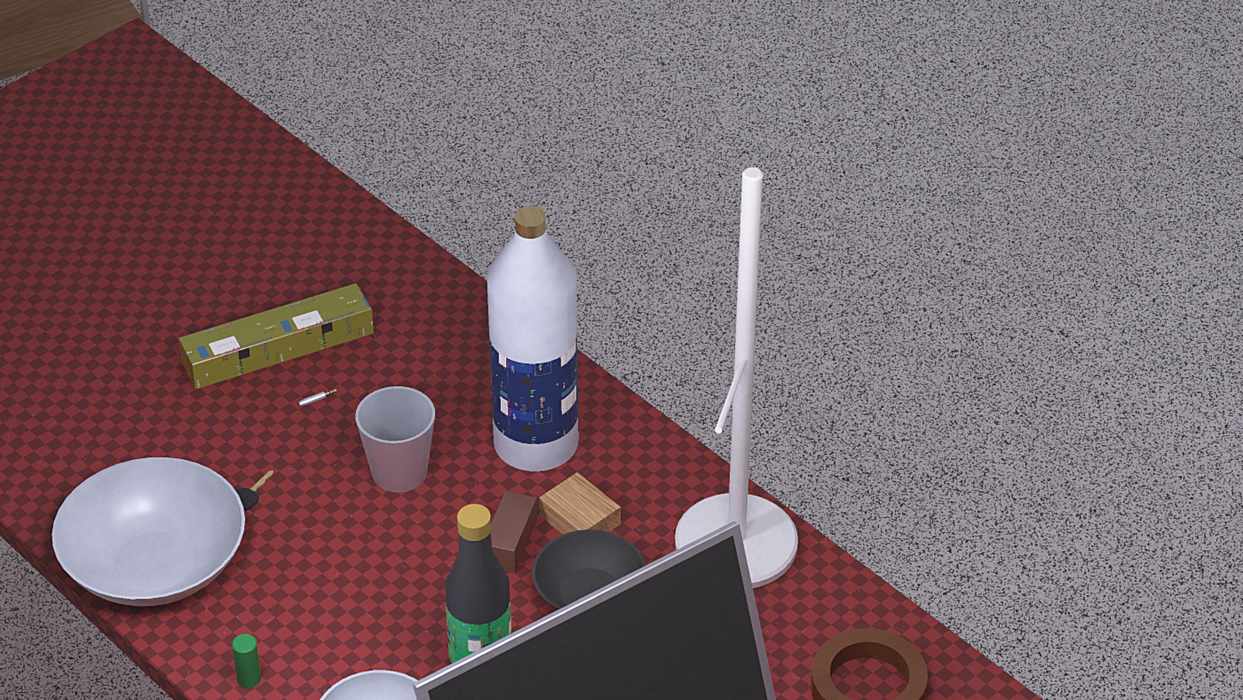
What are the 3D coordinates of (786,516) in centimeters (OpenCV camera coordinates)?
(16.6, 16.8, 293.1)

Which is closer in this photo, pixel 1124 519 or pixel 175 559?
pixel 175 559

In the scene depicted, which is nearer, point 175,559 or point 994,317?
point 175,559

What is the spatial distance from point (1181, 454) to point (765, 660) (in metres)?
1.40

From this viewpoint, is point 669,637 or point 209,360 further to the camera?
point 209,360

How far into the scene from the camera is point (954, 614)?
376.0 centimetres

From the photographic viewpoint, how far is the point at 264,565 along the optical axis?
9.519ft

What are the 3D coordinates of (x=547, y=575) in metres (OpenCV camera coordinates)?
(-0.073, 0.222, 2.873)

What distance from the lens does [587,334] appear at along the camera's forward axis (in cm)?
413.2

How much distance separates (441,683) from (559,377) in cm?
47.0

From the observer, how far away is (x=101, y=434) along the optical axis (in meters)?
3.03

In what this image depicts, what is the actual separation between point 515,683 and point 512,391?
427 mm

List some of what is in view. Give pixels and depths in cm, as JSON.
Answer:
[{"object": "bottle", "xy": [476, 588], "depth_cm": 267.1}, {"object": "cup", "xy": [397, 436], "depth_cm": 299.6}]

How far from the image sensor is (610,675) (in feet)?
8.64

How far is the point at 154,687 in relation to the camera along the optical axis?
3.67 m

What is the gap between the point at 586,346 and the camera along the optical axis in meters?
4.12

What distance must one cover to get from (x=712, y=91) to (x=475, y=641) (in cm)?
195.3

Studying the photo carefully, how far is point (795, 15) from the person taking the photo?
4.66 meters
